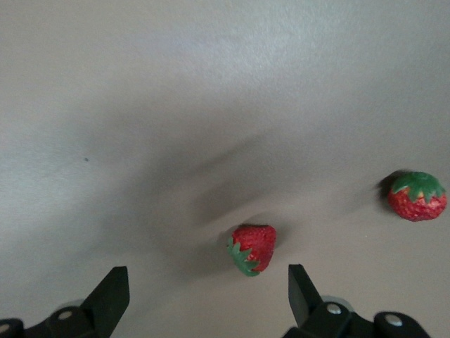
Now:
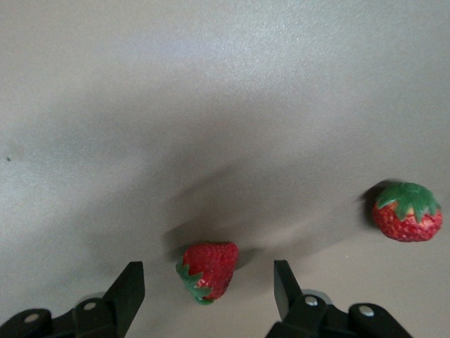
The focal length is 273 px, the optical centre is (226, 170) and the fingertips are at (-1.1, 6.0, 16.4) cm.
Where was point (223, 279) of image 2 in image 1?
[267, 254]
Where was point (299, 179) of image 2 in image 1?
[320, 169]
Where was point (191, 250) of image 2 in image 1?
[239, 231]
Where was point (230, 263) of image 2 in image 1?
[271, 242]
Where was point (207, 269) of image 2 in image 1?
[255, 246]
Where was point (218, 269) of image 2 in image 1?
[263, 246]
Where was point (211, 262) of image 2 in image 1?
[257, 241]
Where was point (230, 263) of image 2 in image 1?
[272, 242]
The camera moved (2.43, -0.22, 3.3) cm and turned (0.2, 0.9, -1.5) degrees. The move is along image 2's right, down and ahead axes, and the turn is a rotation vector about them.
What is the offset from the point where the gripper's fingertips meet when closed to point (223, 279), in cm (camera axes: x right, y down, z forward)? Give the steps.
Same point in image 1: (267, 254)
Lens distortion: small
With the camera's turn undone = (267, 254) rotated by (-0.2, -0.9, 1.5) degrees = (260, 256)
Shift in x = 260 - 223 = 37 px
Pixels from centre = 260 - 226 = 34 px
Depth = (focal length * move right - pixels from centre * move ahead) / shift = (273 * 2.43 - 34 * 3.3) / 37 = (663.39 - 112.2) / 37 = 551.19 / 37 = 14.9 cm
Right of the camera = (x - centre x) * depth / focal length = (223 - 226) * 14.9 / 273 = -0.2 cm
Down from the camera = (y - centre y) * depth / focal length = (279 - 170) * 14.9 / 273 = 5.9 cm
From the fingertips = (right, down, depth) - fingertips = (-0.2, 5.9, 14.9) - (-1.1, 6.0, 16.4) = (0.9, -0.1, -1.5) cm
Would closing now pinch that exact spot? yes
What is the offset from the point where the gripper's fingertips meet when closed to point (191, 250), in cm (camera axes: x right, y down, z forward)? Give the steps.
Same point in image 1: (239, 231)
Lens distortion: small
With the camera's turn undone = (239, 231) rotated by (-0.2, -0.9, 1.5) degrees = (233, 232)
Shift in x = 233 - 191 = 42 px
Pixels from centre = 233 - 226 = 7 px
Depth = (focal length * move right - pixels from centre * move ahead) / shift = (273 * 2.43 - 7 * 3.3) / 42 = (663.39 - 23.1) / 42 = 640.29 / 42 = 15.2 cm
Right of the camera = (x - centre x) * depth / focal length = (191 - 226) * 15.2 / 273 = -1.9 cm
Down from the camera = (y - centre y) * depth / focal length = (250 - 170) * 15.2 / 273 = 4.5 cm
From the fingertips = (right, down, depth) - fingertips = (-1.9, 4.5, 15.2) - (-1.1, 6.0, 16.4) = (-0.8, -1.5, -1.2) cm
Would closing now pinch that exact spot? maybe
